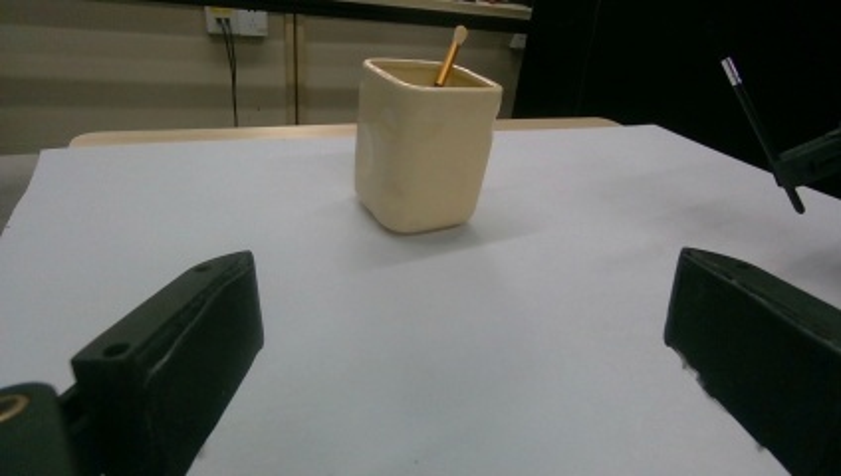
What's the minimum gripper opening that fits around the cream square cup? Use a full sentence. -> The breadth of the cream square cup is about 0.096 m.
Guess how far the thin wooden-handled stick is from the lens. Use a full sentence. -> Along the camera's viewing axis, the thin wooden-handled stick is 0.332 m out.
Estimate the camera's range to the cream square cup. Use a full sentence. -> Seen from the camera, the cream square cup lies at a depth of 0.279 m.
